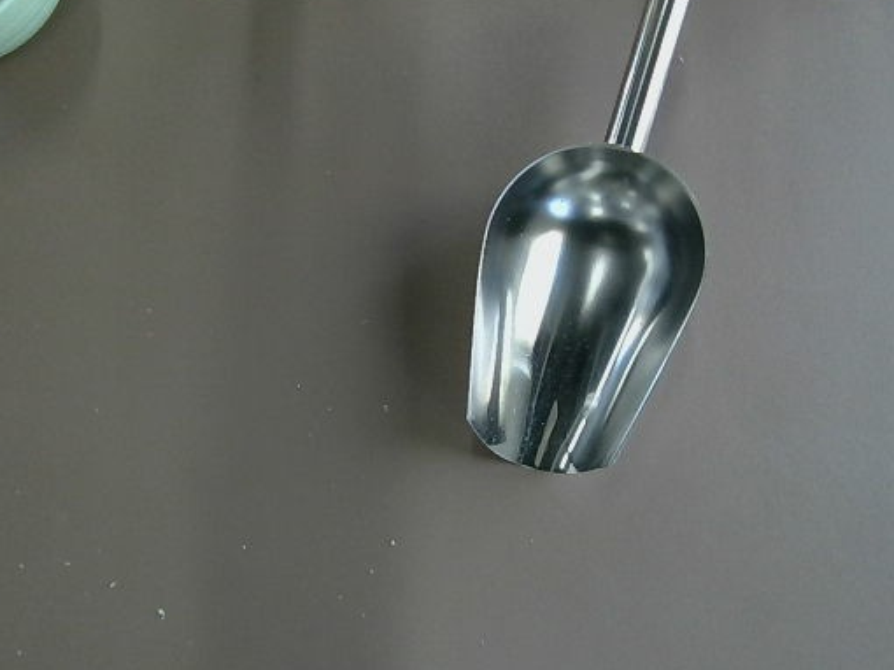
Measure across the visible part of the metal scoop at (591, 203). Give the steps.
Actual span ≈ 8.5 cm
Edges: (503, 191), (697, 219)
Span in pixels = √((697 − 503)² + (219 − 191)²) = 196 px
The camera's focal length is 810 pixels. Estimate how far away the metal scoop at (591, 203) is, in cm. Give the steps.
Distance from the camera = focal length × actual span / span in pixels = 810 × 8.5 / 196 = 35.1 cm
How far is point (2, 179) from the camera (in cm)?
40.6
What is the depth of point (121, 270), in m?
0.40
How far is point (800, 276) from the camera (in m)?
0.39
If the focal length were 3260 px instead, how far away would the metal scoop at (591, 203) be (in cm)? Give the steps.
Distance from the camera = focal length × actual span / span in pixels = 3260 × 8.5 / 196 = 141.4 cm
